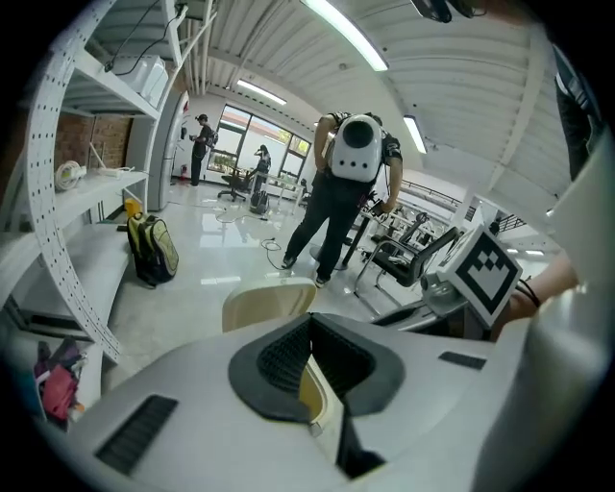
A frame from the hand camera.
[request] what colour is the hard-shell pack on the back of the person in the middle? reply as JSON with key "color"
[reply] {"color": "white"}
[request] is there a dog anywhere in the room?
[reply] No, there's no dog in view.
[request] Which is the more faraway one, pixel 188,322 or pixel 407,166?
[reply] pixel 407,166
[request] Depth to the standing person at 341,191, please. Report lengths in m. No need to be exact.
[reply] around 1.0 m
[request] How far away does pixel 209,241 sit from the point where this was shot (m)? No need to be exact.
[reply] around 1.3 m
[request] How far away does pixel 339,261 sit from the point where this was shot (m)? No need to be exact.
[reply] around 1.9 m
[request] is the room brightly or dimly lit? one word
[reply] Brightly
